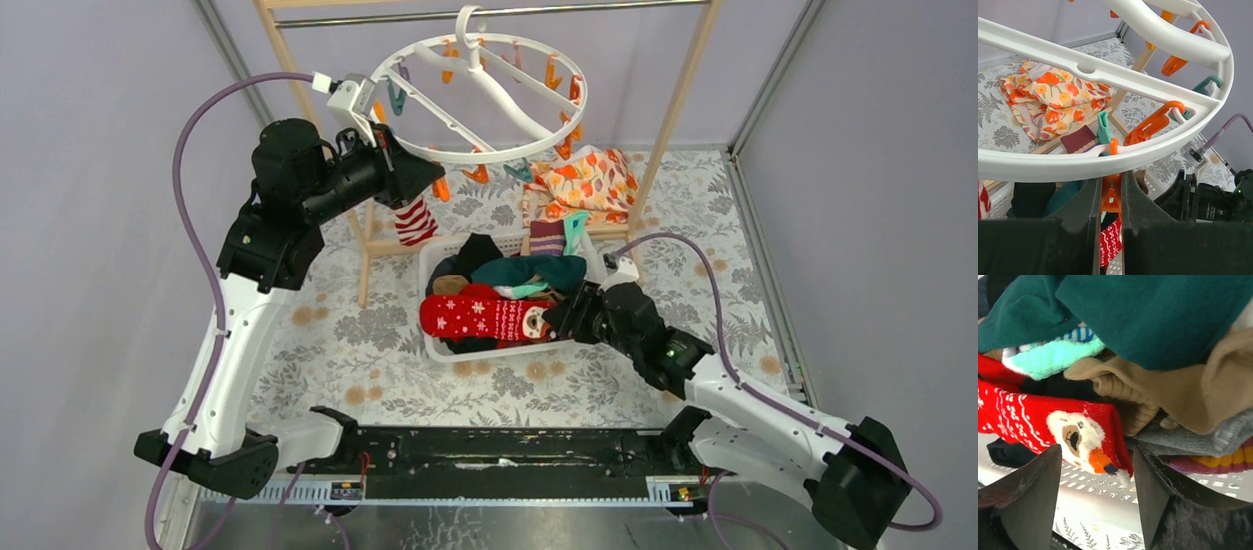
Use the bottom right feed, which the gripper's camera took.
* **forward distance from the gripper tips along the gripper's axis to the red sock at pixel (x=1024, y=420):** 3.7cm.
* **claw tip to the tan sock at pixel (x=1211, y=387) distance:** 7.0cm.
* **the mint sock at pixel (x=1049, y=357) distance (gripper tips):** 7.4cm.
* **fingertip-to-dark teal sock at pixel (x=1153, y=316) distance:** 7.8cm.
